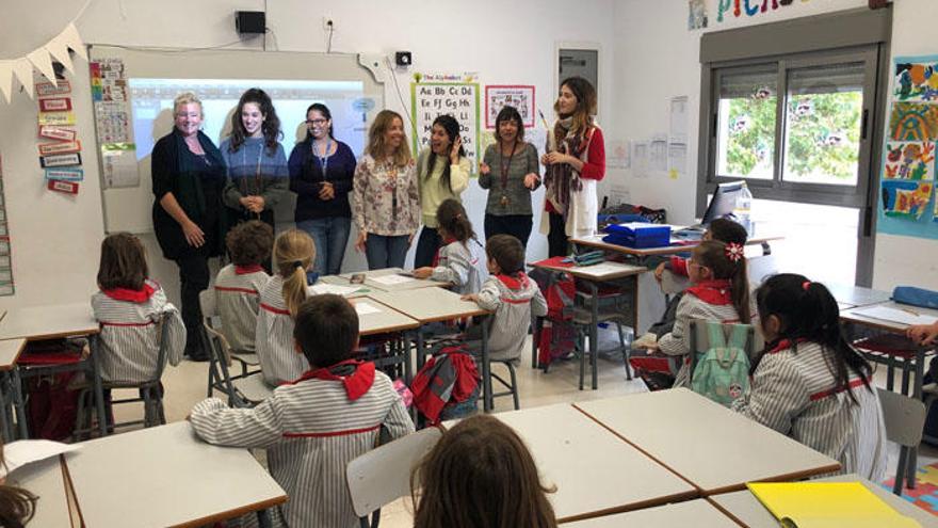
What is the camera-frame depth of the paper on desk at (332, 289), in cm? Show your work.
Edges: (308, 287), (360, 291)
Real size parallel to the image plane ≈ 27.8 cm
Apparent size = √((360 − 308)² + (291 − 287)²) = 52 px
Focal length ≈ 790 px
Depth = focal length × real size ÷ apparent size = 790 × 27.8 ÷ 52 = 422.3 cm
